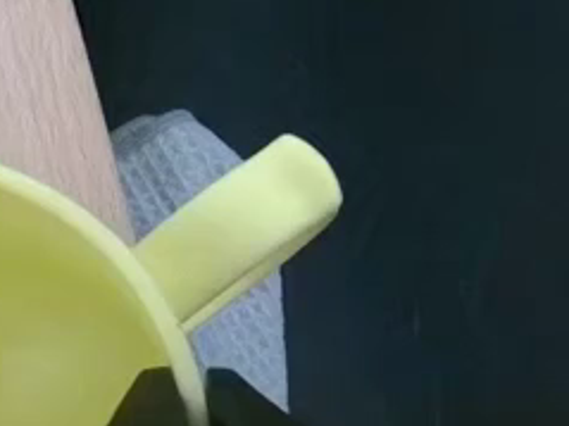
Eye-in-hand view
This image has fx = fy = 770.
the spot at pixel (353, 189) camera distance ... 0.356 meters.
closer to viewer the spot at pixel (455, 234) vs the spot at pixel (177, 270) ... The spot at pixel (177, 270).
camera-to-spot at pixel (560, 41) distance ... 0.383 meters.
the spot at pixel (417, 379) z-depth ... 0.337 meters.
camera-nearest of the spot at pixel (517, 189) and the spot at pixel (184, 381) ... The spot at pixel (184, 381).
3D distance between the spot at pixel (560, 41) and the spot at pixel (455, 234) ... 0.102 meters.
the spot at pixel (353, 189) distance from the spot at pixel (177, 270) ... 0.248 meters.
